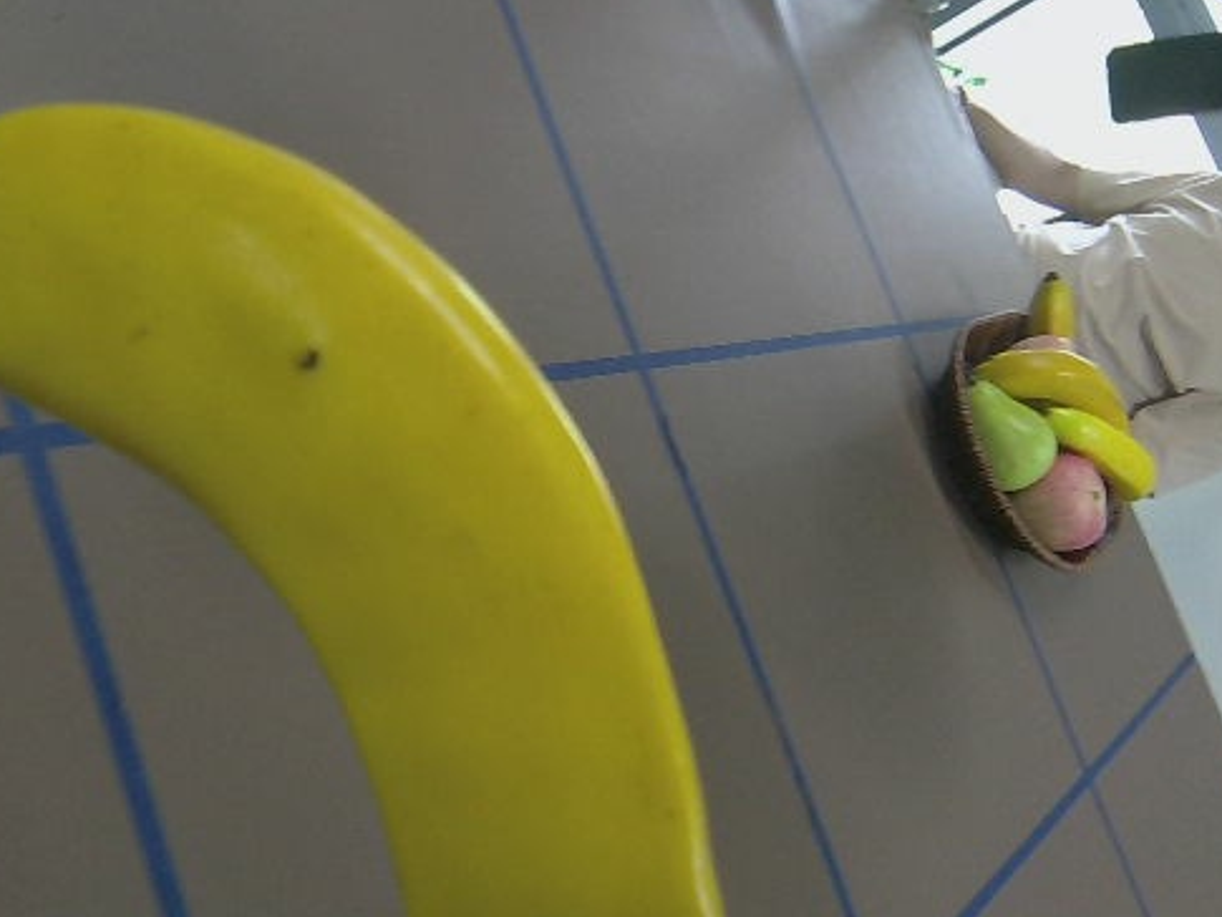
Does the green pear located at x=1019, y=437 measure over 80 millimeters across? Reply YES or NO.
Answer:
NO
If we moved the wicker basket located at x=996, y=333 instead of the camera, which way sideways would it need to go to be horizontally centred in the photo?
Answer:
left
